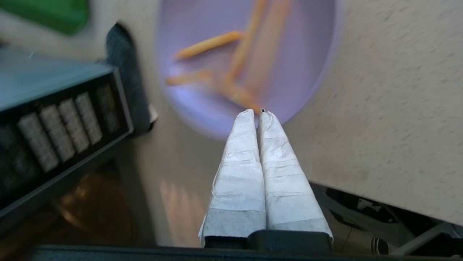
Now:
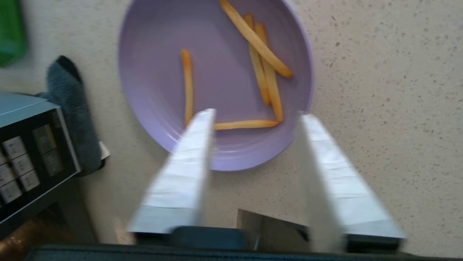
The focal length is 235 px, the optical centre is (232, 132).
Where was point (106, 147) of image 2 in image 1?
[155, 109]
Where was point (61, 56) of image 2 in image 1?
[117, 23]
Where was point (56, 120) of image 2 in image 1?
[113, 83]
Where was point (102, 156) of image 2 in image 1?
[150, 120]
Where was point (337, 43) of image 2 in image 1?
out of view
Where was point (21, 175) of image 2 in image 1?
[88, 130]
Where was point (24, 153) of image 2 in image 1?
[91, 110]
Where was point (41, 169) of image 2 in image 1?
[103, 125]
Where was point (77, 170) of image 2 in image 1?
[130, 129]
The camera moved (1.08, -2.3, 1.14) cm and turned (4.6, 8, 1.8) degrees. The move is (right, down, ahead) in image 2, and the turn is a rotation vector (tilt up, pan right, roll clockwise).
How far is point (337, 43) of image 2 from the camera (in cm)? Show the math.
Match in image 1: out of view, so can't triangulate
Depth ≈ 19.8 cm
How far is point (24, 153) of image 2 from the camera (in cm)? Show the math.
Match in image 1: (91, 110)
Lens distortion: small
Without the rotation = (91, 110) rotated by (-4.6, -8, -1.8) degrees = (42, 133)
Disparity in y = 133 − 153 = -20 px
Pixels from centre = 133 − 132 = 1 px
Depth = (focal length × move down − pixels from centre × move ahead) ÷ disparity = (235 × (-2.3) − 1 × 1.14) ÷ (-20) = (-540.5 − 1.14) ÷ (-20) = -541.64 ÷ (-20) = 27.1 cm
